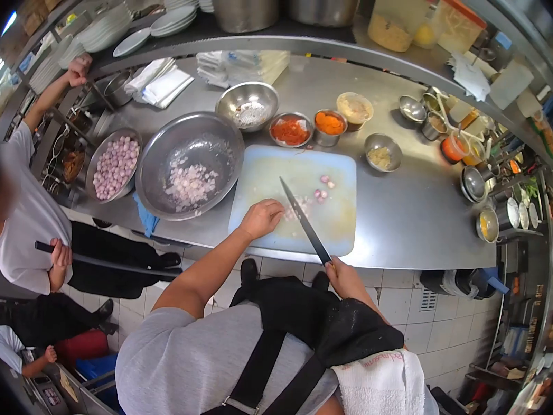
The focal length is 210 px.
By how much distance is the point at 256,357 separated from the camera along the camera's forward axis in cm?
18.0

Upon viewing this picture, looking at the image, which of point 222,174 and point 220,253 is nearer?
point 220,253

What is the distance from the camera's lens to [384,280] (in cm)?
139.1

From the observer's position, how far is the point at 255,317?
0.250 m

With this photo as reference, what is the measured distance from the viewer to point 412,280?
4.563 ft

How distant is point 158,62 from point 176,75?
17.4cm

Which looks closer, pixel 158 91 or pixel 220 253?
pixel 220 253

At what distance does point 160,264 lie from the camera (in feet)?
4.628

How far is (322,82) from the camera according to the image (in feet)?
3.589

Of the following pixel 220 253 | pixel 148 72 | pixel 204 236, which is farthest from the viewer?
pixel 148 72

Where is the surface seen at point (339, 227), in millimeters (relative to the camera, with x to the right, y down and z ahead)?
(191, 60, 625)

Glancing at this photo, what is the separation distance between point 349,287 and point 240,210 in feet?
1.281

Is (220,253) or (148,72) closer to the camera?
(220,253)

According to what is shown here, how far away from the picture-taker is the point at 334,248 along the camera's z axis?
61.6 cm

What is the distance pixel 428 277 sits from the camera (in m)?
1.398

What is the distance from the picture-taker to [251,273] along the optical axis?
4.509ft

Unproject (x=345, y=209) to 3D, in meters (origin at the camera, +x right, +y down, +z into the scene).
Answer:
(0.215, 0.005, 0.643)

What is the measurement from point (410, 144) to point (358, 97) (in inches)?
11.99

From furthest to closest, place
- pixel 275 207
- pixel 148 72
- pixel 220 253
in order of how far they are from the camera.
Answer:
pixel 148 72 > pixel 275 207 > pixel 220 253

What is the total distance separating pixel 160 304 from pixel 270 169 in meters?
0.512

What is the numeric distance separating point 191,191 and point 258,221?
0.292m

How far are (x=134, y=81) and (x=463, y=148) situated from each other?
1687 millimetres

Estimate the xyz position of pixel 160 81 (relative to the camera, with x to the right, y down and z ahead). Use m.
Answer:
(-0.586, -0.625, 0.814)
